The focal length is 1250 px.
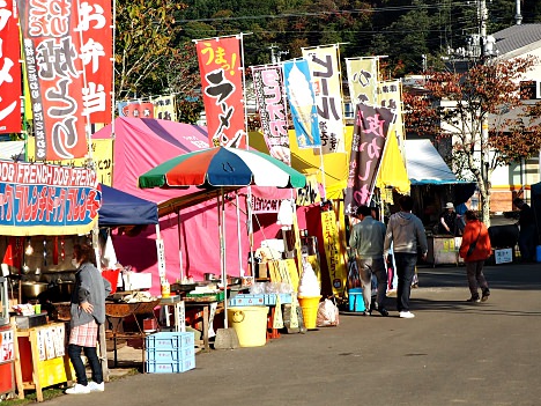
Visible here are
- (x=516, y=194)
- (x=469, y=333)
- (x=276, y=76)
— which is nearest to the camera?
(x=469, y=333)

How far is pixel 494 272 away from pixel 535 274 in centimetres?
185

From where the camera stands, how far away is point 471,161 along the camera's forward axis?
4576cm

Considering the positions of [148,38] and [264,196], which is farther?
[148,38]

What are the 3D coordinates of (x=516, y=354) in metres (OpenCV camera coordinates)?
(3.14, 1.93, 16.06)

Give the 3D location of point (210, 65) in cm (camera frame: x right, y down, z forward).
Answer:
(-108, -249, 2256)

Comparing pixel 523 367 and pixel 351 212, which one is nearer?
pixel 523 367

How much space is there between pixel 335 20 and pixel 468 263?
54812 mm

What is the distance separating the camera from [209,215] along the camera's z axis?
72.8ft

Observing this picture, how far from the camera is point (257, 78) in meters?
23.3

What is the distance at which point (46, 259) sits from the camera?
753 inches

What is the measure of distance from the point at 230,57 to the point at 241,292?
530 cm

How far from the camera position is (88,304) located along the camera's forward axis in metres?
14.5

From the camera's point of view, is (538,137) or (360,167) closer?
(360,167)

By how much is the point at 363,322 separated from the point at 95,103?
7730 mm

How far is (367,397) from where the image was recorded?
516 inches

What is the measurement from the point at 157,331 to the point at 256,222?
726 centimetres

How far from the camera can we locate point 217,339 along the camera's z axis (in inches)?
721

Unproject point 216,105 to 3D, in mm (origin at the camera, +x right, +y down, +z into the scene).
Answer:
(-964, -1741, 22371)

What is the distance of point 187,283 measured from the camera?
1917 cm

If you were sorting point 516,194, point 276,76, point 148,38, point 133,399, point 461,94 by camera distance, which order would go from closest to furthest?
1. point 133,399
2. point 276,76
3. point 148,38
4. point 461,94
5. point 516,194

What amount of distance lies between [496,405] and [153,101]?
1452 centimetres

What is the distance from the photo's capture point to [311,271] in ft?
67.4
